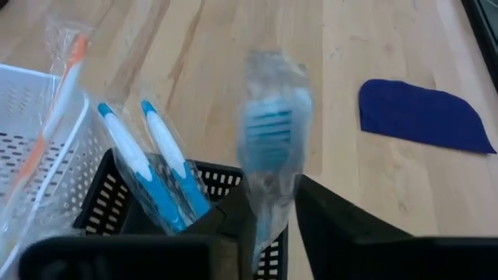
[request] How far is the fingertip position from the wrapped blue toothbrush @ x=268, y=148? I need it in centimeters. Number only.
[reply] 2.5
